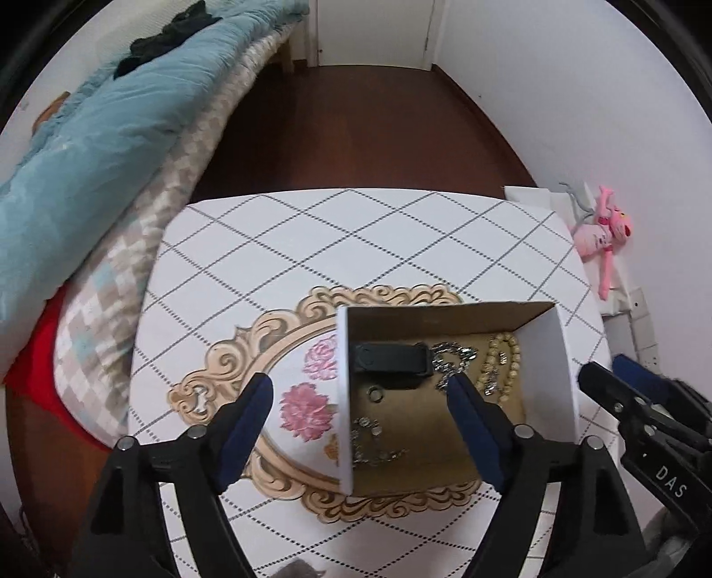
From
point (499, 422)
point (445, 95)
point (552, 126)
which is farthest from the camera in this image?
point (445, 95)

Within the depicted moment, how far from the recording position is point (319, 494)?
18.3 centimetres

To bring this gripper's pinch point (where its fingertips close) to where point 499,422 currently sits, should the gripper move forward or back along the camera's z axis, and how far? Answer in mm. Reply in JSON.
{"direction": "back", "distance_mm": 51}

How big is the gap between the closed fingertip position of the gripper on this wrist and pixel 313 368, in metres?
0.10

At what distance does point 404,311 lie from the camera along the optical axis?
182 mm

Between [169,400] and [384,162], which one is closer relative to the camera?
[169,400]

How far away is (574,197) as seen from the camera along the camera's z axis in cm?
62.9

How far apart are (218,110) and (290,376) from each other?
57.6cm

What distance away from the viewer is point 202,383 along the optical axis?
8.35 inches

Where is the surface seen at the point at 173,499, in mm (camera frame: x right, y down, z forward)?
(-174, 187, 162)

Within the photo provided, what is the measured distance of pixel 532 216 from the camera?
12.30 inches

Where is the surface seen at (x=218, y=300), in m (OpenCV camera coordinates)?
(-0.136, -0.002, 0.244)

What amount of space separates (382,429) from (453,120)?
5.004 feet

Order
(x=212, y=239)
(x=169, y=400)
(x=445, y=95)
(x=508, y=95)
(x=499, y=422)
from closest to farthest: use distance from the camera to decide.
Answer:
(x=499, y=422)
(x=169, y=400)
(x=212, y=239)
(x=508, y=95)
(x=445, y=95)

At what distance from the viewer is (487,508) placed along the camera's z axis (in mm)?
177

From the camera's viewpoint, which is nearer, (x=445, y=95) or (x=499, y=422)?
(x=499, y=422)

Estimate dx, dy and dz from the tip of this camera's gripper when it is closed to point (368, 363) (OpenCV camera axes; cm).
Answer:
(0.7, 0.5, 4.3)

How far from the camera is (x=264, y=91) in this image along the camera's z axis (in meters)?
1.23

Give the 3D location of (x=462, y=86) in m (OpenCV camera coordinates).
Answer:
(0.654, -1.354, 1.222)

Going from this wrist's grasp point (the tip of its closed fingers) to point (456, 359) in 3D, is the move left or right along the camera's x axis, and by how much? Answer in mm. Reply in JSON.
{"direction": "right", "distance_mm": 89}

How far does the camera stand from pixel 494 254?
11.08 inches

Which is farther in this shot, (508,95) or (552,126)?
(508,95)

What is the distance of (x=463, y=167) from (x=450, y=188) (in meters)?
0.18

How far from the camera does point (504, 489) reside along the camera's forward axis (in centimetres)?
5.6

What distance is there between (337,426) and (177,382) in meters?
0.16

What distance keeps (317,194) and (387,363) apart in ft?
0.71

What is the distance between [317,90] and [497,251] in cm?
155.9
